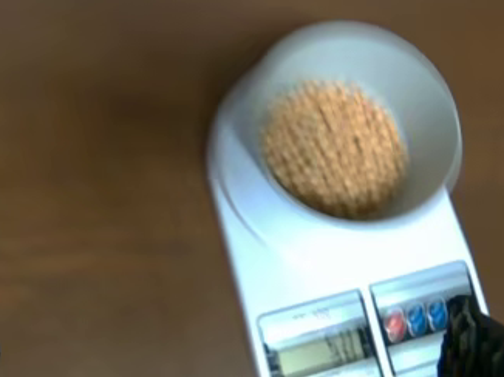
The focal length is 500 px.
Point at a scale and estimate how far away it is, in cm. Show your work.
Pixel: (347, 283)
Edge pixels: (227, 244), (449, 189)
Size in pixels = √((449 − 227)² + (244 − 189)²) = 229 px
Real size ≈ 13.1 cm
Depth = focal length × real size / size in pixels = 500 × 13.1 / 229 = 28.6 cm
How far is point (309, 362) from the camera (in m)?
0.30
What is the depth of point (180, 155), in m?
0.35
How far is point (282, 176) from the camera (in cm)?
29.7
